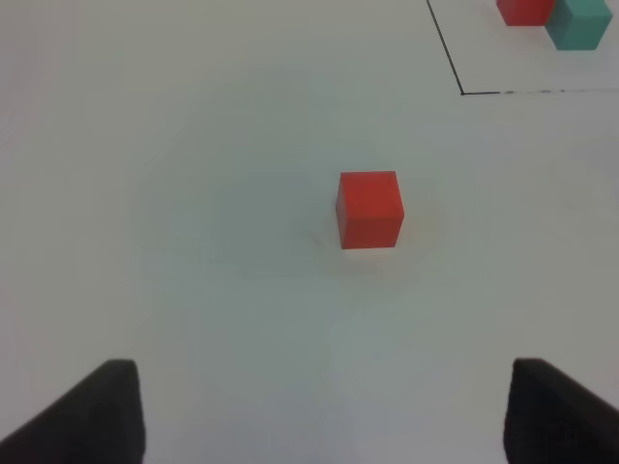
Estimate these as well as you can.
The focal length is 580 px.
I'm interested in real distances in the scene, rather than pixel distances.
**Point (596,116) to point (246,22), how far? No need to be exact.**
Around 33 cm.

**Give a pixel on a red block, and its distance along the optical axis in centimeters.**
(370,208), 39 cm

